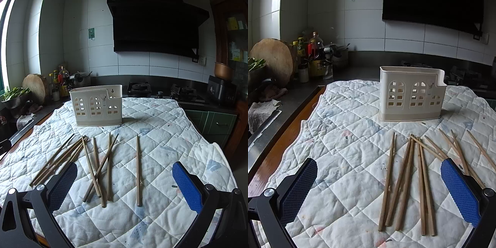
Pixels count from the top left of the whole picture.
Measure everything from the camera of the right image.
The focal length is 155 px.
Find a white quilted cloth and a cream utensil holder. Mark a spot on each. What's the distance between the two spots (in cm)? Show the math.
White quilted cloth: pixel (347, 145), depth ≈ 34.5 cm
Cream utensil holder: pixel (411, 94), depth ≈ 40.3 cm
Difference across the image ≈ 20.1 cm
Depth difference = 40.3 − 34.5 = 5.8 cm
Distance = √(difference across the image² + depth difference²) = √(20.1² + 5.8²) = 20.9 cm
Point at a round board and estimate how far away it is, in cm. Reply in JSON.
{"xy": [273, 61], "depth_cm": 63.4}
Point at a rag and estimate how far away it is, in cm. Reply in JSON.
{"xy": [261, 112], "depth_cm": 49.0}
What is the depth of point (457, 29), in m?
1.02
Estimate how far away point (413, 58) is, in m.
1.20
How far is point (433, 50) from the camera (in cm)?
118.8
